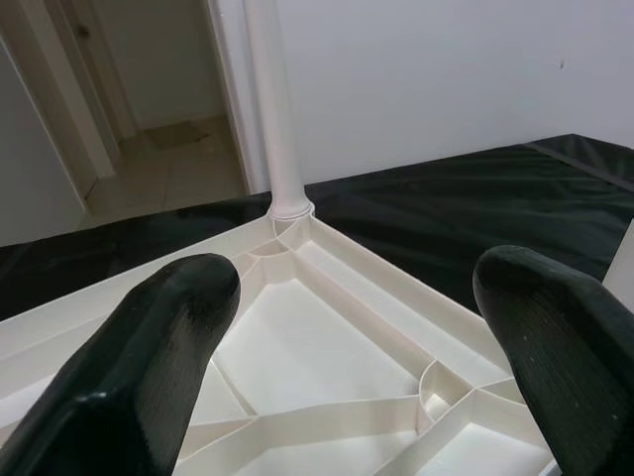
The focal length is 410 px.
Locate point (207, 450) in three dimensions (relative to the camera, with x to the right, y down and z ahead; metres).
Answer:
(-0.063, 0.121, 0.225)

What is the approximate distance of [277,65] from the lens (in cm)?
37.5

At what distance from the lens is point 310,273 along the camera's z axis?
1.204 feet

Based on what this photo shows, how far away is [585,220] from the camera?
41.6 cm

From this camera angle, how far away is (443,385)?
24.8 cm

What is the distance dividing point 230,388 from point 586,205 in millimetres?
416

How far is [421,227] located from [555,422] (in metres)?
0.36

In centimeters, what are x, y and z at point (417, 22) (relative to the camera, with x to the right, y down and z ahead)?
(12.4, -26.8, 51.4)

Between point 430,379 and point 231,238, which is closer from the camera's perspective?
point 430,379

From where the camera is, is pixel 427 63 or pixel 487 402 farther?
pixel 427 63

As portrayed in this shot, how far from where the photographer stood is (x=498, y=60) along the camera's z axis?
1.875ft

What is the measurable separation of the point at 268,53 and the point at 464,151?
0.37 meters

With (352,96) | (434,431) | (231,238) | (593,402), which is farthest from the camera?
(352,96)

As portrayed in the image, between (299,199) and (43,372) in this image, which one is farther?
(299,199)

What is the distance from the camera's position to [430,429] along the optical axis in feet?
0.70

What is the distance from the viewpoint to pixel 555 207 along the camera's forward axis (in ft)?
1.47

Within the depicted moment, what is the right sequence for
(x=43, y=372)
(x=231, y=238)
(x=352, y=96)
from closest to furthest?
(x=43, y=372) < (x=231, y=238) < (x=352, y=96)

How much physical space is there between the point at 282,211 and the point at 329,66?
0.697ft

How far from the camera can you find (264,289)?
0.36 meters

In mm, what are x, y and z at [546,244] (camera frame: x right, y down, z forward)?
(215, 10, 383)

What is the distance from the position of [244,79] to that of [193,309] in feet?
1.45

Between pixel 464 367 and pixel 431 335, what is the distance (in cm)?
3.4

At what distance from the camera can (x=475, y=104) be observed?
589 mm
